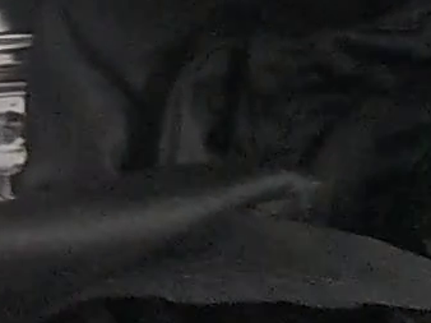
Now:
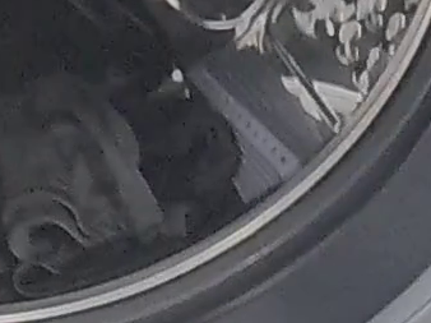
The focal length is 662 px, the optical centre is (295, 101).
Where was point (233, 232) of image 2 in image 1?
out of view
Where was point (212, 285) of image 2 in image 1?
out of view
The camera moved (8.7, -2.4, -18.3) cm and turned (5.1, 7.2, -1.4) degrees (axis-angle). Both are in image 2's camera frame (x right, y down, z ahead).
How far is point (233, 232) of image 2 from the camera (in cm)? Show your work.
Same point in image 1: out of view, so can't triangulate
Depth by eye ≈ 31.4 cm
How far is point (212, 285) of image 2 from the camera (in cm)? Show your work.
Same point in image 1: out of view, so can't triangulate
Depth by eye ≈ 30.1 cm
